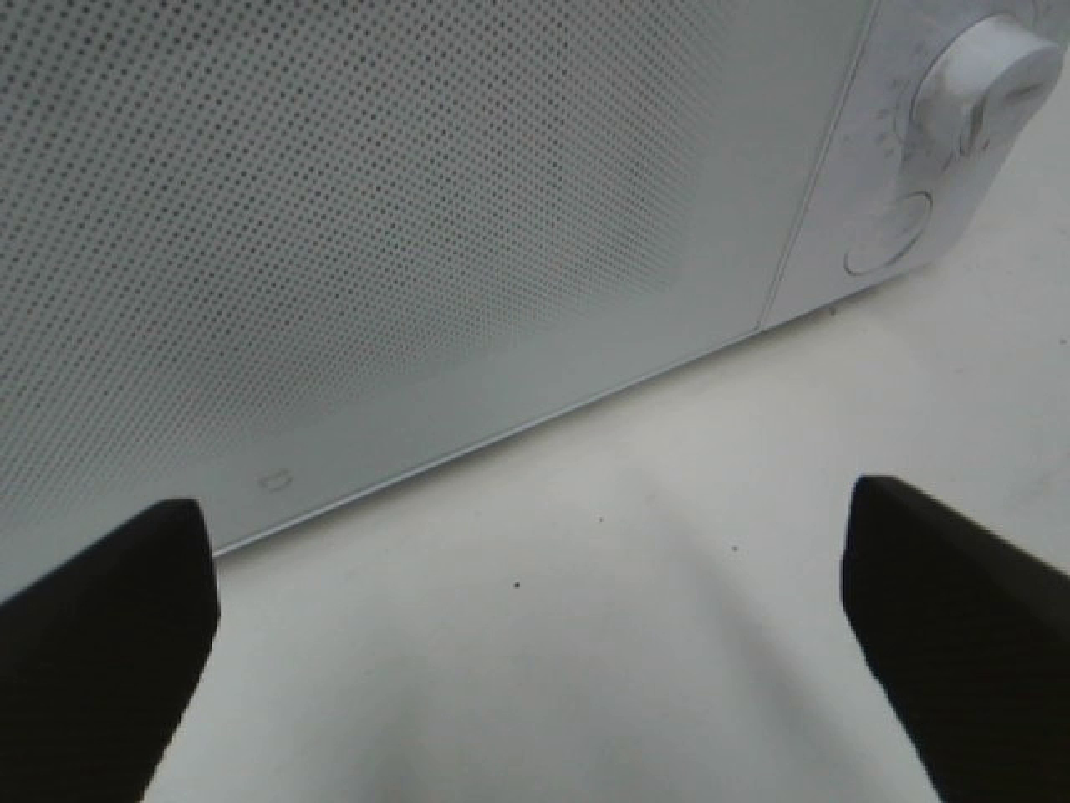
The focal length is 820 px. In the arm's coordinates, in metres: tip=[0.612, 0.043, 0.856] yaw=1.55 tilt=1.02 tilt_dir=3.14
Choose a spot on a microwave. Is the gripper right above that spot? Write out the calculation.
Microwave: at (331, 243)
Where the gripper would land: (535, 777)
Error right in the image ≈ -0.046 m
Error up in the image ≈ 0.088 m
Image right, in the arm's axes = (cos(yaw), sin(yaw)) = (cos(1.55), sin(1.55)) = (0.021, 1.000)
Image up, in the arm's axes = (-sin(yaw), cos(yaw)) = (-1.000, 0.021)
Move = error right · image right + error up · image up = -0.046 · (0.021, 1.000) + 0.088 · (-1.000, 0.021) = (-0.089, -0.044) m
Goal = tip + move = (0.612, 0.043) + (-0.089, -0.044) = (0.523, -0.001) m
Distance to move = √((-0.089)² + (-0.044)²) = 0.099 m
Lined up (within 0.02 m)? 0.099 ≥ 0.02, so no
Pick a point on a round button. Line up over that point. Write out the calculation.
Round button: at (881, 241)
Where the gripper would land: (535, 777)
Error right in the image ≈ 0.124 m
Error up in the image ≈ 0.165 m
Image right, in the arm's axes = (cos(yaw), sin(yaw)) = (cos(1.55), sin(1.55)) = (0.021, 1.000)
Image up, in the arm's axes = (-sin(yaw), cos(yaw)) = (-1.000, 0.021)
Move = error right · image right + error up · image up = 0.124 · (0.021, 1.000) + 0.165 · (-1.000, 0.021) = (-0.162, 0.127) m
Goal = tip + move = (0.612, 0.043) + (-0.162, 0.127) = (0.450, 0.170) m
Distance to move = √((-0.162)² + 0.127²) = 0.206 m
Lined up already (within 0.02 m)? 0.206 ≥ 0.02, so no
